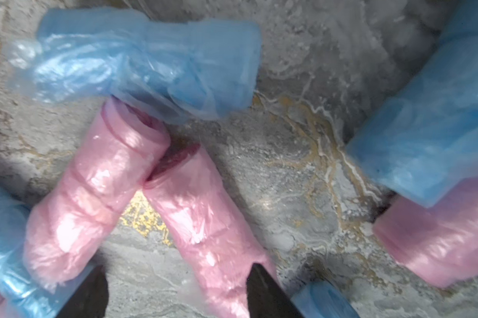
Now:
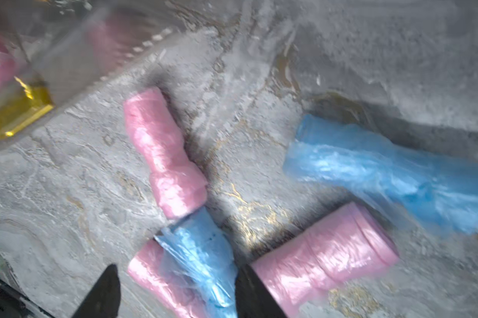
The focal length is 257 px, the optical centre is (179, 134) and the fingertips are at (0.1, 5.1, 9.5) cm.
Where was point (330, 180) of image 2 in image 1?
[83, 87]
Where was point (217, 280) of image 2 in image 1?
[7, 267]
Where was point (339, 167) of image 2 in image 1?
[83, 64]
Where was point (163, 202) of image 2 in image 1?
out of view
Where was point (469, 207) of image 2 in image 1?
[227, 70]
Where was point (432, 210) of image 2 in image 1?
[201, 90]
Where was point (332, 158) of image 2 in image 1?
[70, 53]
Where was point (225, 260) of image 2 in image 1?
[16, 239]
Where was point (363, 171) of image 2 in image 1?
[111, 60]
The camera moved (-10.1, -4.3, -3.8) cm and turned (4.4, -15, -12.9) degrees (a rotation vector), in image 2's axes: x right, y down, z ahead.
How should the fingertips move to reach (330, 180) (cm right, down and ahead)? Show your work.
Same point in image 1: (83, 87)
Lens distortion: small
Without the rotation = (83, 87) rotated by (-4.4, 15, 12.9) degrees = (164, 98)
Disparity in x = 164 - 330 = -166 px
Pixels from centre = 164 - 179 = -15 px
Depth = (focal length * move right - pixels from centre * move ahead) / disparity = (257 * (-10.1) - (-15) * (-3.8)) / (-166) = (-2595.7 - 57) / (-166) = -2652.7 / (-166) = 16.0 cm
Right of the camera ~ 9.4 cm
Down from the camera ~ 2.7 cm
Offset = (right, down, depth) - fingertips = (9.4, 2.7, 16.0) - (0.1, 5.1, 9.5) = (9.3, -2.4, 6.5) cm
If I closed now, would that point be between the fingertips? no
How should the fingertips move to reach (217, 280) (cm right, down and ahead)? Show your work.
Same point in image 1: (7, 267)
Lens distortion: small
Without the rotation = (7, 267) rotated by (-4.4, 15, 12.9) degrees = (64, 241)
Disparity in x = 64 - 217 = -153 px
Pixels from centre = 64 - 179 = -115 px
Depth = (focal length * move right - pixels from centre * move ahead) / disparity = (257 * (-10.1) - (-115) * (-3.8)) / (-153) = (-2595.7 - 437) / (-153) = -3032.7 / (-153) = 19.8 cm
Right of the camera ~ 2.9 cm
Down from the camera ~ 10.5 cm
Offset = (right, down, depth) - fingertips = (2.9, 10.5, 19.8) - (0.1, 5.1, 9.5) = (2.8, 5.4, 10.3) cm
If I closed now, would that point be between the fingertips? no
